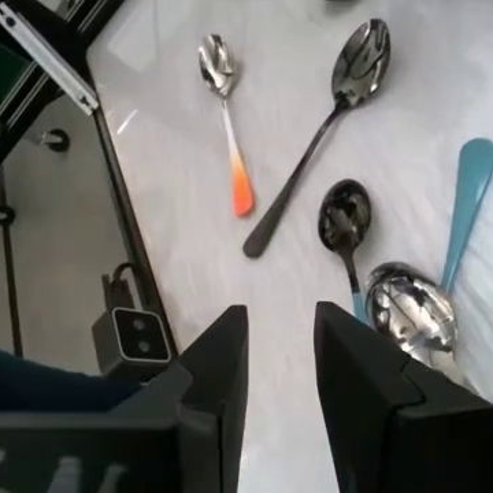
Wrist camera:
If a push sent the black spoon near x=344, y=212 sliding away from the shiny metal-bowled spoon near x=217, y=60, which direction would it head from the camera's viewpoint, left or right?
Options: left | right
right
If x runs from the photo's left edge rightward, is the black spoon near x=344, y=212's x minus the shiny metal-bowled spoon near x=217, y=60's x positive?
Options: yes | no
yes
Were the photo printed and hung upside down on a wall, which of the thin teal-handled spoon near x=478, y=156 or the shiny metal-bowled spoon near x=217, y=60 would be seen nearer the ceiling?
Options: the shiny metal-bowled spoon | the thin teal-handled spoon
the thin teal-handled spoon
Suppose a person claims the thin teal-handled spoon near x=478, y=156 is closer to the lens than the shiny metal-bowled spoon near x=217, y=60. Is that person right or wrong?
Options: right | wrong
right
